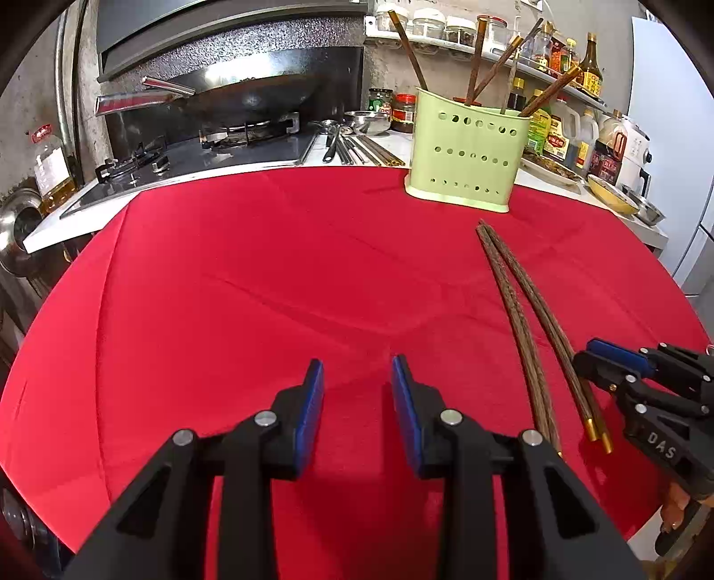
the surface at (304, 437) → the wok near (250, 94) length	530 millimeters
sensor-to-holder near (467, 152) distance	265 millimeters
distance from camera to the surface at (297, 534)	89 millimeters
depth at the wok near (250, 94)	362 millimeters
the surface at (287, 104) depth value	448 millimeters
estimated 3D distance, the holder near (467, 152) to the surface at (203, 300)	307 millimeters
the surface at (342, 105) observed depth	652 millimeters
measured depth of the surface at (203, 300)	186 millimeters
